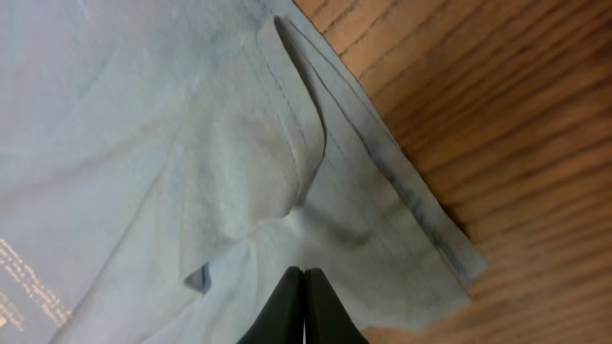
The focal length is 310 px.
Query: Find the depth of the point at (x=447, y=14). In inches, please. Digits only.
Result: 4.4
Query: whether the point at (x=194, y=197) is farther from the viewer than the point at (x=522, y=204)
Result: yep
Query: Please tell me whether the point at (x=202, y=133) or the point at (x=397, y=83) is farther from the camera.
Result: point at (x=202, y=133)
Query: Camera-to-point at (x=149, y=145) range in inches? Digits only.
Result: 6.3
